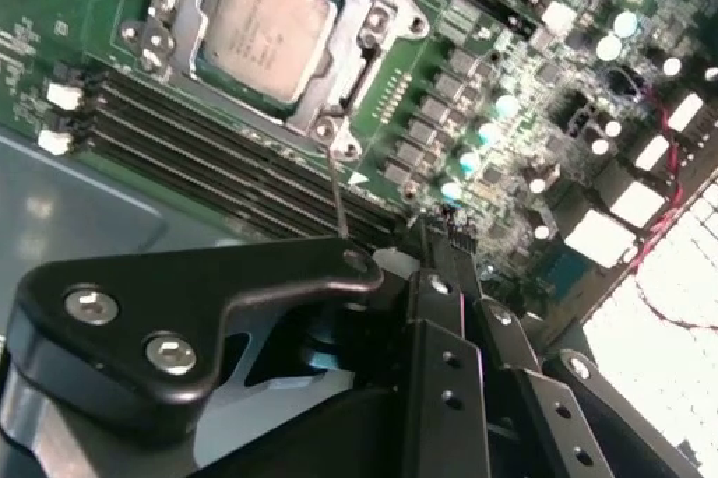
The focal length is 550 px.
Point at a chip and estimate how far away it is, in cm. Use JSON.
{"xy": [273, 24], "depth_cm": 20.1}
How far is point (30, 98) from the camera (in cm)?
22.6
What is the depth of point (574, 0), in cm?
19.1
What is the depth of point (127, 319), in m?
0.073
